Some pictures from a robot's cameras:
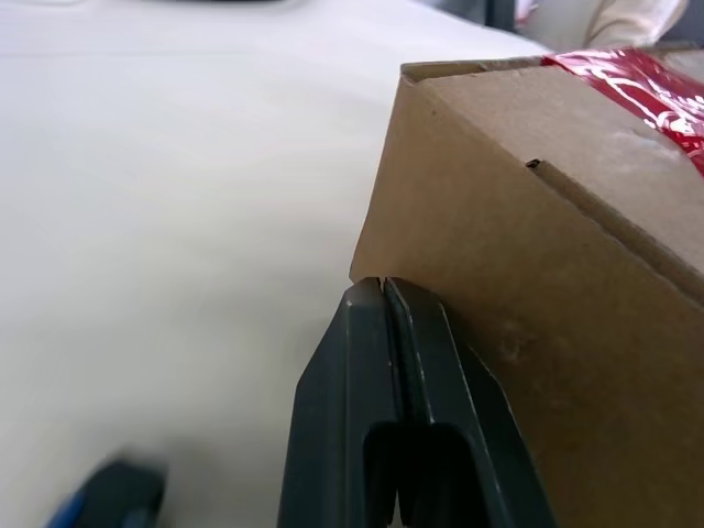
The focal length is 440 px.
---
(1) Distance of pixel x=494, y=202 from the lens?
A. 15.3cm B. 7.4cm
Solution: B
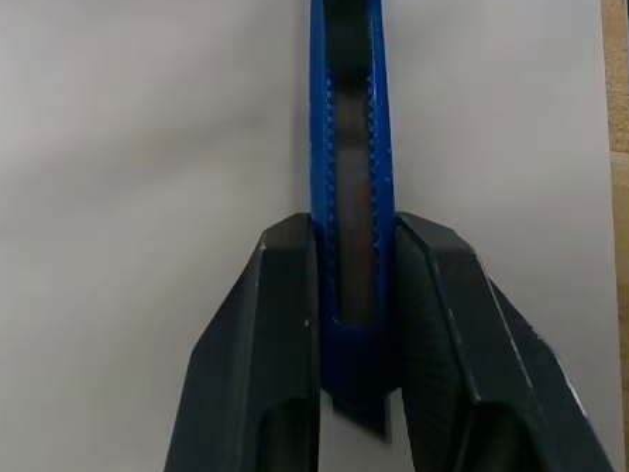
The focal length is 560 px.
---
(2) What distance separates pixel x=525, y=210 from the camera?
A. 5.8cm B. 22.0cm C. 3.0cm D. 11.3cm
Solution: D
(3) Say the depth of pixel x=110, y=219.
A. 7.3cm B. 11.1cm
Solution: B
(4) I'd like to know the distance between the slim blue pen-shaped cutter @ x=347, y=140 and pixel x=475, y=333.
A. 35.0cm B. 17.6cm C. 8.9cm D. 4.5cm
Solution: D
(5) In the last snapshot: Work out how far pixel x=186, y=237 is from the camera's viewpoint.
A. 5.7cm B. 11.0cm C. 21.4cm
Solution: B
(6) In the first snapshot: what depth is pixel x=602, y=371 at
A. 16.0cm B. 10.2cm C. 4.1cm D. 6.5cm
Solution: D
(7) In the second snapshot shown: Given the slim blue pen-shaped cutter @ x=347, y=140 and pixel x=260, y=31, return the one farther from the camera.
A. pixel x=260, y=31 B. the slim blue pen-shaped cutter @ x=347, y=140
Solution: A
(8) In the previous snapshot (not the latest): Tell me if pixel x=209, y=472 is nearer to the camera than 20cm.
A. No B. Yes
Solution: B
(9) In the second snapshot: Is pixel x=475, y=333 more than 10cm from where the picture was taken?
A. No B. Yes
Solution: A
